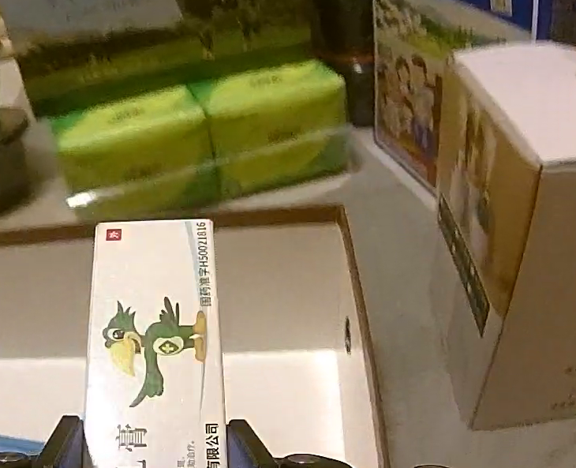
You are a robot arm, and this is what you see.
**Question:** Tell me if the surface at <409, 435> is nearer to the camera than 0.26 m.
**Answer:** no

**Question:** Q: distance between the surface at <326, 27> and the surface at <409, 435>, in meters?
**Answer:** Somewhere around 0.407 m.

**Question:** Depth to the surface at <304, 325>, please. Give it in meters.
**Answer:** Depth: 0.375 m.

**Question:** Looking at this photo, what's the depth of the surface at <374, 221>, in meters?
**Answer:** Maybe 0.513 m.

**Question:** Camera-wise, the surface at <200, 290> or the surface at <278, 306>, which is closer?
**Answer:** The surface at <200, 290> is closer to the camera.

**Question:** What is the depth value of the surface at <326, 27>, in meters?
**Answer:** 0.578 m.

**Question:** How far into the scene is the surface at <341, 45>, counting from the camera, in meters?
**Answer:** Around 0.586 m.

